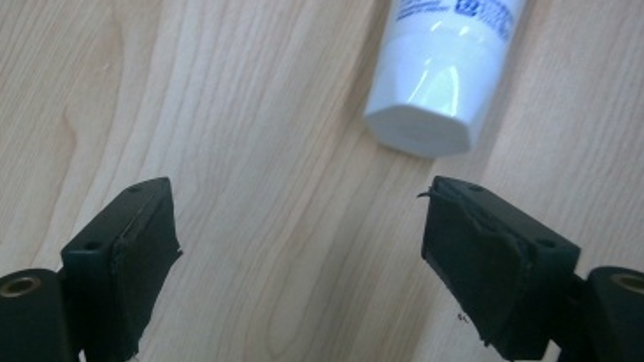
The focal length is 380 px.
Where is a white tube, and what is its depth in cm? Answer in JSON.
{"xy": [448, 32], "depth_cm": 11.2}
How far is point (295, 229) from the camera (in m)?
0.151
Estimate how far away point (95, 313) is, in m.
0.072
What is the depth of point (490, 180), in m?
0.142
